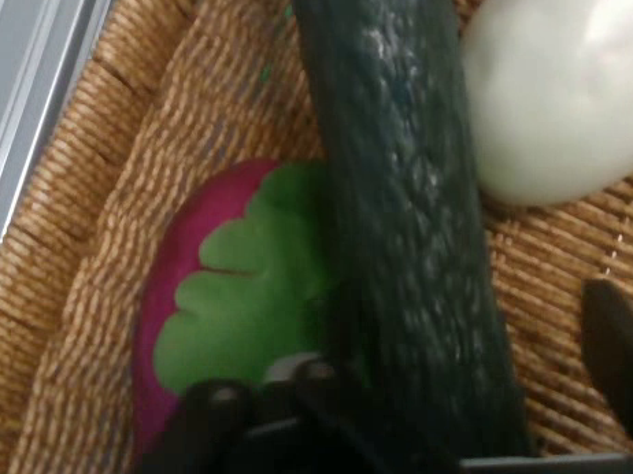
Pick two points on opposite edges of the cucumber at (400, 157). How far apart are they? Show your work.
Physical size: about 3.3 cm
Edges: (331, 169), (470, 146)
Size in the image = sqrt((470 - 331)^2 + (169 - 146)^2) = 141 px
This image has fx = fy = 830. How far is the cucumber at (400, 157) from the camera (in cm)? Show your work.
Distance = focal length * physical size / size in the image = 830 * 3.3 / 141 = 19.4 cm
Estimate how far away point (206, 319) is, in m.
0.21
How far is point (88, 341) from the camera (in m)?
0.22
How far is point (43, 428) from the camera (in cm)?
21.7
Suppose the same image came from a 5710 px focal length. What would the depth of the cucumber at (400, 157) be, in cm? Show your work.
Distance = focal length * physical size / size in the image = 5710 * 3.3 / 141 = 133.6 cm
